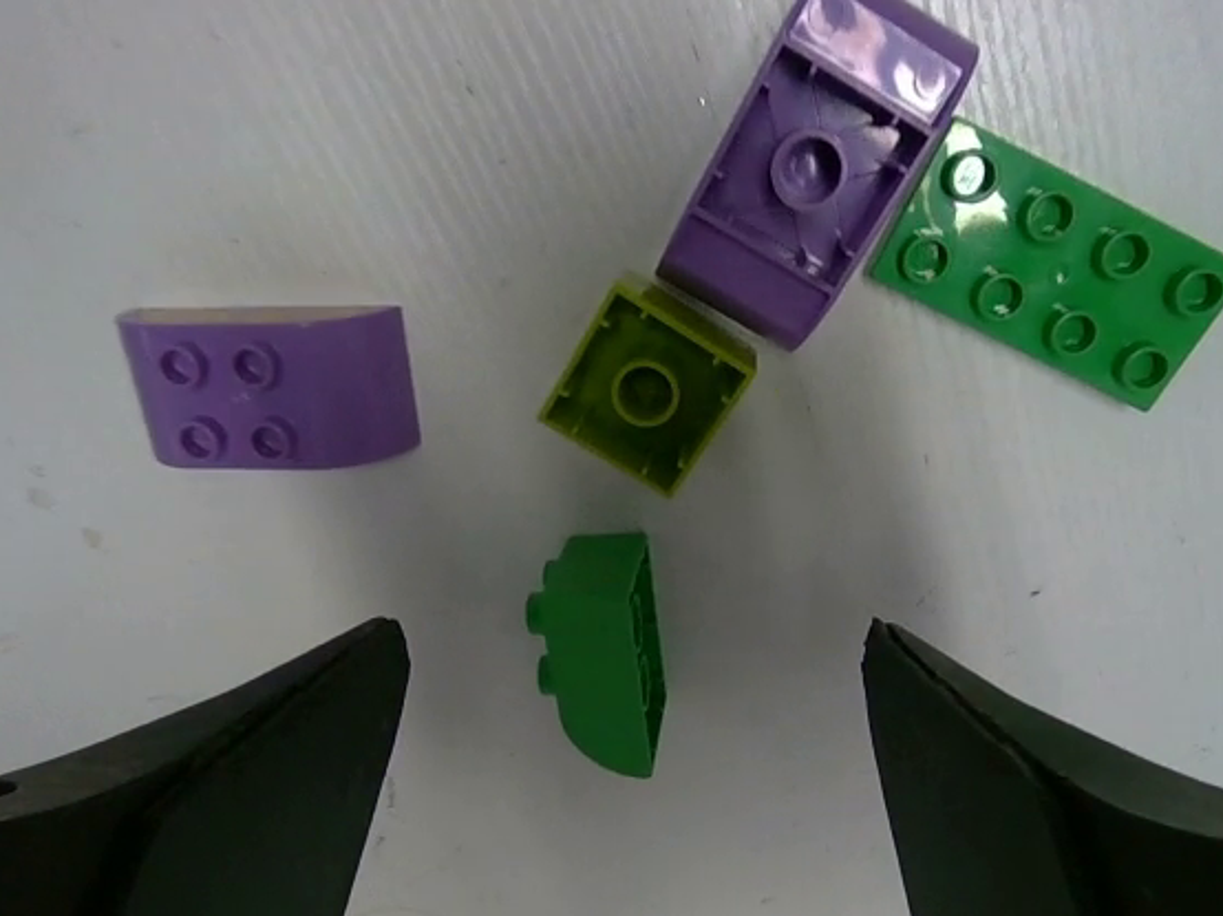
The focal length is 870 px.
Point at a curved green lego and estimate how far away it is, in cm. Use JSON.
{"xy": [603, 658], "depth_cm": 18.5}
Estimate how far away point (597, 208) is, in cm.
17.5
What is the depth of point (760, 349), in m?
0.18
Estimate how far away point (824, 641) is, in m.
0.21
